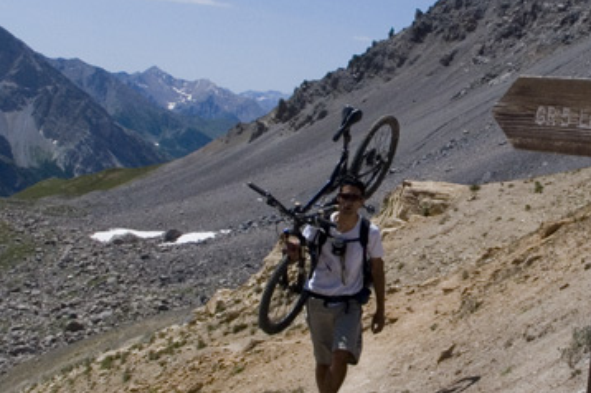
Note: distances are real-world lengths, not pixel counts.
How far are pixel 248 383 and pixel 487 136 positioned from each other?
43495 mm

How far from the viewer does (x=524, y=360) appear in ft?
31.5

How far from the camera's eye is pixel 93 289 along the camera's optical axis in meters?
45.4

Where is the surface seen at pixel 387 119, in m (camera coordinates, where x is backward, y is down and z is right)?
(-15.36, -1.19, 1.42)

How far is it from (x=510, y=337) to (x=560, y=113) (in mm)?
6640

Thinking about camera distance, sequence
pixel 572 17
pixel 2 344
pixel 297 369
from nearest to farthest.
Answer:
pixel 297 369
pixel 2 344
pixel 572 17

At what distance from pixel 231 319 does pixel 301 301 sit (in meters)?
5.46

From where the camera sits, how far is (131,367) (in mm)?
18332

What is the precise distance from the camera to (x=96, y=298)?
139ft

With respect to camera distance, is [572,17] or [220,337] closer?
[220,337]

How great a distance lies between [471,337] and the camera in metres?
11.5

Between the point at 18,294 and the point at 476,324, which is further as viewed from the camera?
the point at 18,294

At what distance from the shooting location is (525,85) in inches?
177

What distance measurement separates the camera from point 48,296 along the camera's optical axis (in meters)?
45.0

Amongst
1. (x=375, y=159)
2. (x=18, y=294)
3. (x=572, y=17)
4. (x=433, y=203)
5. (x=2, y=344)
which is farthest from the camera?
(x=572, y=17)

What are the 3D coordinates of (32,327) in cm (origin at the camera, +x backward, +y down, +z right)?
(-3858, 480, -959)

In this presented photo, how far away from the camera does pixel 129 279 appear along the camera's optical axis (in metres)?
47.7

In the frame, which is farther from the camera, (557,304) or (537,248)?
(537,248)

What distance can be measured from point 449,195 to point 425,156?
36.1 meters

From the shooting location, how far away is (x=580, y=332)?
29.1 ft

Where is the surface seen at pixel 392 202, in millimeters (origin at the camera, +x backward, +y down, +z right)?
(-23843, 140, 2322)

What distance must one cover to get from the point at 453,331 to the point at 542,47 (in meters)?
65.1

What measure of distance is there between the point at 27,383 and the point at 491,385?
2003 centimetres
